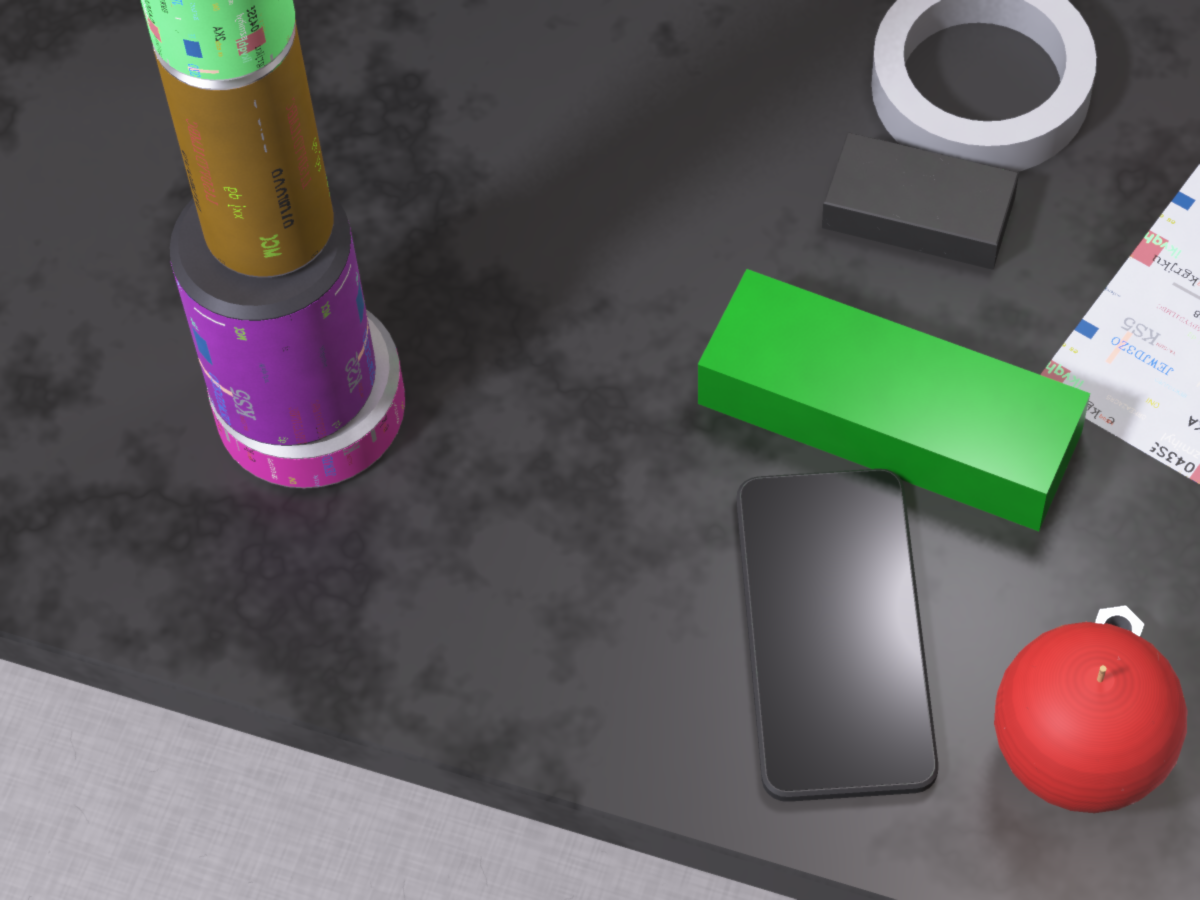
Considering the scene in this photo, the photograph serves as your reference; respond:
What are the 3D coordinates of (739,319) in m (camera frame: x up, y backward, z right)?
(0.058, -1.301, 0.062)

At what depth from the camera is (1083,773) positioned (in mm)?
1167

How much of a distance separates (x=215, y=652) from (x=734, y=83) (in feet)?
1.23

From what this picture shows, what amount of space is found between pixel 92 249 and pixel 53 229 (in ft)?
0.07

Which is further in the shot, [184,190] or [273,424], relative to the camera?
[184,190]

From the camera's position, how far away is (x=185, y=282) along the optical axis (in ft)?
3.90

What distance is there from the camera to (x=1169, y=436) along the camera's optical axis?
4.275ft

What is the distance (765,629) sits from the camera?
1254 mm

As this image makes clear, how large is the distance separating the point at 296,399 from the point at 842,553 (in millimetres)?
243

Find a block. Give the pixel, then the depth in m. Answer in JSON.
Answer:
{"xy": [892, 398], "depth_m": 1.278}

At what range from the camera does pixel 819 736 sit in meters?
1.23

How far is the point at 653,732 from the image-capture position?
124.1 centimetres

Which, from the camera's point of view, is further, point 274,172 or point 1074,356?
point 1074,356

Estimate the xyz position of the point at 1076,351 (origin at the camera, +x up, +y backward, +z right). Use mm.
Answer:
(44, -1326, 214)

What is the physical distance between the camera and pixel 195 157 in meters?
1.12

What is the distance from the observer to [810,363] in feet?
4.23

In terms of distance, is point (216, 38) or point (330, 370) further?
point (330, 370)

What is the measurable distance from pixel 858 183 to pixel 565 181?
5.45 inches

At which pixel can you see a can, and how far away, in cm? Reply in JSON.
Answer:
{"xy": [278, 337], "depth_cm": 119.5}
